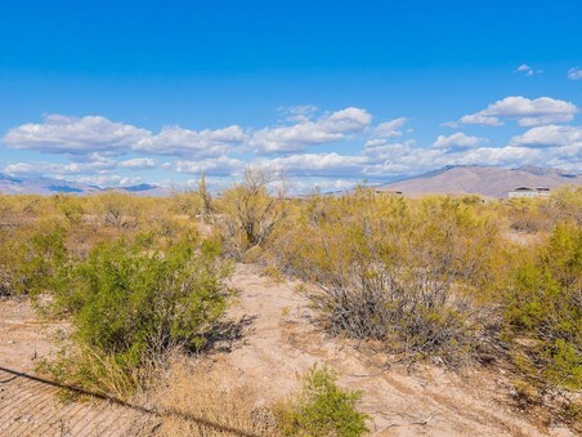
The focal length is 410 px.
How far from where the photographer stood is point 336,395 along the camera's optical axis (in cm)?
455

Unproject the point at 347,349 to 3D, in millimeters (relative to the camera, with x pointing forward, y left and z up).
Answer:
(6840, -872, -2124)

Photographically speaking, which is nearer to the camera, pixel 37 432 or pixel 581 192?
pixel 37 432

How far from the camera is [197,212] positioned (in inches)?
835

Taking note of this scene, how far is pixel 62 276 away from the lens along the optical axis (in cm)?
611

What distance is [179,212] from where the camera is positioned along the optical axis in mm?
22793

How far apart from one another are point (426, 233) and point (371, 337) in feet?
6.43

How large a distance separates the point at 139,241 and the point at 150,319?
5.57ft

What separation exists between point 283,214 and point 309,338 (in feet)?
28.4

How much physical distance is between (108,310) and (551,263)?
6171mm

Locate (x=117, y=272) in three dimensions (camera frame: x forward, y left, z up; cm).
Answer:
(562, 247, -78)

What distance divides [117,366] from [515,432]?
4.73 m

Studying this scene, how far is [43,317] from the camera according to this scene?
7.61 m

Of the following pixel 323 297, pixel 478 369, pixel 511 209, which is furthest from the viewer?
pixel 511 209

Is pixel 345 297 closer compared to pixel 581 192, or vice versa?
pixel 345 297

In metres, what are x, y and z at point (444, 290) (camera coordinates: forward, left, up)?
(6.58, -2.29, -1.09)

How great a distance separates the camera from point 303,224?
10.0 metres

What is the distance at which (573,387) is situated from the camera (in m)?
4.79

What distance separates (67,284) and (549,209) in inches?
1102

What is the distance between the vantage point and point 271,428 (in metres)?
4.44

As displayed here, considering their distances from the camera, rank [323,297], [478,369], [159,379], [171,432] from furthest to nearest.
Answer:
[323,297], [478,369], [159,379], [171,432]

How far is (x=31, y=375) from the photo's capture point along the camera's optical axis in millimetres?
5564

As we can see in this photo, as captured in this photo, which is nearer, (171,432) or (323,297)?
(171,432)
